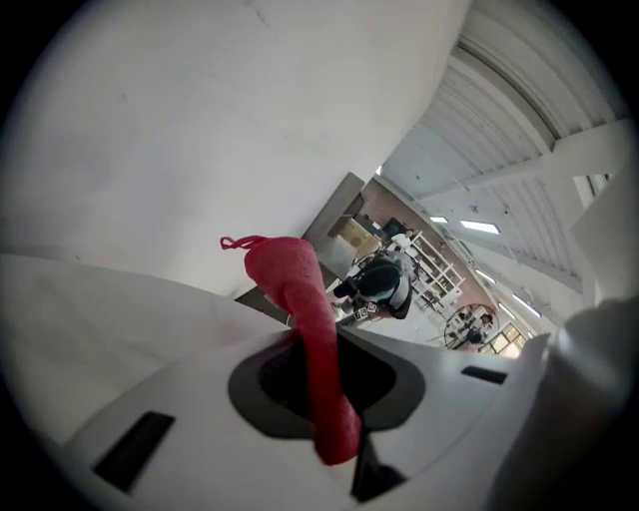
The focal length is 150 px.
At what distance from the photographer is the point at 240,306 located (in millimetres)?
144

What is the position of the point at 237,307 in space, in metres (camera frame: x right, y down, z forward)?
(-0.086, 0.054, 0.140)

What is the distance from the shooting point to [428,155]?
205.7 centimetres

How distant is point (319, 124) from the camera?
352 mm

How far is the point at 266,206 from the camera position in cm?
46.9

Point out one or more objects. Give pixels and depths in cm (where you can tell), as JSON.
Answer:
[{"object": "tabletop", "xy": [89, 310]}, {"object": "cloth", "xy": [299, 300], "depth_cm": 9.3}]

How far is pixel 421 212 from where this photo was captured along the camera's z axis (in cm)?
431.0

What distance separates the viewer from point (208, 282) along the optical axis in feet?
1.544

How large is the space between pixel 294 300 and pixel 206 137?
11.44 inches

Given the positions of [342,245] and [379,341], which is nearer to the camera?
[379,341]

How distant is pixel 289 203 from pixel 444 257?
5.610 meters

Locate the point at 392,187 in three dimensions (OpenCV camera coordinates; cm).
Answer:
(240.4, -229.4, 444.2)

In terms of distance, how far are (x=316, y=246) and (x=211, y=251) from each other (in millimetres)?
736

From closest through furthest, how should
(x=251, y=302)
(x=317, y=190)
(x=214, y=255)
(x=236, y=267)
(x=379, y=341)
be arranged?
(x=379, y=341)
(x=214, y=255)
(x=236, y=267)
(x=317, y=190)
(x=251, y=302)

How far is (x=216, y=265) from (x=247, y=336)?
1.427ft

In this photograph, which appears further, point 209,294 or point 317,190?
point 317,190

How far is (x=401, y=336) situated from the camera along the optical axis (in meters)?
2.211

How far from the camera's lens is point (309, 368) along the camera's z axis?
77mm
